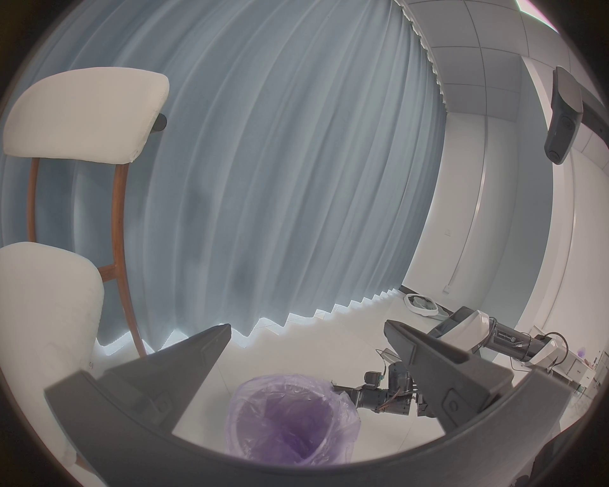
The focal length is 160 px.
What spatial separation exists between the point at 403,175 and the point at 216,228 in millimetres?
1242

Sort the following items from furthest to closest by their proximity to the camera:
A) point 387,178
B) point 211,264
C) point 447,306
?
1. point 447,306
2. point 387,178
3. point 211,264

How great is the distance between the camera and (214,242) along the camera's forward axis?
0.44 meters

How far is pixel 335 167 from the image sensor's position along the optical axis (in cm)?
65.5

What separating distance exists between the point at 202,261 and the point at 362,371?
830 mm

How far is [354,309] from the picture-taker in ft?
4.01

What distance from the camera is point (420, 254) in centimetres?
183.6

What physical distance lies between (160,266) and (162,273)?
3.0 cm

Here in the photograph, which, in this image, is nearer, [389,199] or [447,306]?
[389,199]

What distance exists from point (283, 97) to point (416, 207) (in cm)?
152.9

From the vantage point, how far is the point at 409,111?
0.84 metres

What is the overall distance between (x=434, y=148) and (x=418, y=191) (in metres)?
0.58

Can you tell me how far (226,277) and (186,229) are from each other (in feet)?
0.79

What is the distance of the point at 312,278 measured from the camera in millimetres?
873

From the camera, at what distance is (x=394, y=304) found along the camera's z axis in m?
1.51

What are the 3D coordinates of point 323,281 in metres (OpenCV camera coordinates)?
(0.104, 0.212, 0.896)

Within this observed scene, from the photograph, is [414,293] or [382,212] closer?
[382,212]

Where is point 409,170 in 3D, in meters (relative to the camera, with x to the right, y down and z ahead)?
(0.794, -0.554, 1.060)

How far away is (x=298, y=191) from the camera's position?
0.66m

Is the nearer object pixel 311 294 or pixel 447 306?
pixel 311 294

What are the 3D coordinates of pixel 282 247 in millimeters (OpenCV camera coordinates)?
(-99, 20, 716)

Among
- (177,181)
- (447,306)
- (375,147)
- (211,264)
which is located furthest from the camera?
(447,306)

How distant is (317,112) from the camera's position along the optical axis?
19.10 inches
